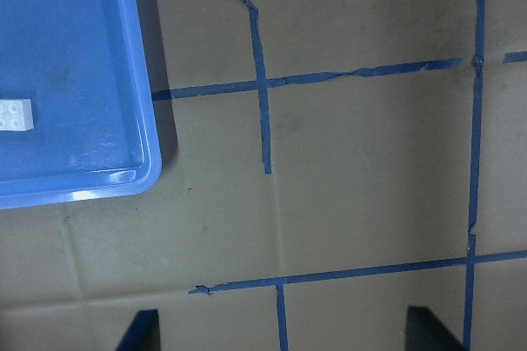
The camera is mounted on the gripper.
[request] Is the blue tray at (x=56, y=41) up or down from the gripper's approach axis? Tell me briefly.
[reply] Move the gripper up.
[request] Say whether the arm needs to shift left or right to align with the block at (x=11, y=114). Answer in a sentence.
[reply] To center on the block at (x=11, y=114), the arm must translate left.
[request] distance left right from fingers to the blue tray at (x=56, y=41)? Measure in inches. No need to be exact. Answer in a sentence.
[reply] Centering the tool tip on the blue tray at (x=56, y=41) calls for a sideways translation of 9 inches left.
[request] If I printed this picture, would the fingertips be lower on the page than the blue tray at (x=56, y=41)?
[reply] Yes.
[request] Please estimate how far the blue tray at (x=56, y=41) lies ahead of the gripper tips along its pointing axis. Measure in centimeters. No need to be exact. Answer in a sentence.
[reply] The gripper's remaining advance to be level with the blue tray at (x=56, y=41) is 28 centimeters.
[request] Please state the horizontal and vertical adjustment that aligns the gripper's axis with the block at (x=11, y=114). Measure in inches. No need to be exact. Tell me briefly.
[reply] Move the gripper 10 inches left and 4 inches up.
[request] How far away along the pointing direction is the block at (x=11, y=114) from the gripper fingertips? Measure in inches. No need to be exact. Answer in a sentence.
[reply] The fingertips would draw level with the block at (x=11, y=114) after a forward move of 11 inches.
